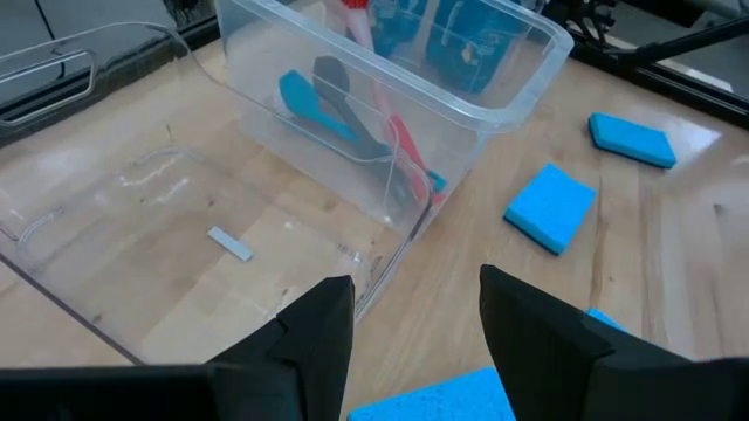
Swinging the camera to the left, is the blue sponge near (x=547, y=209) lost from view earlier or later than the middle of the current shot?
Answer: earlier
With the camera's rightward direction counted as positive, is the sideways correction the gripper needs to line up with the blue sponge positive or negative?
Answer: positive
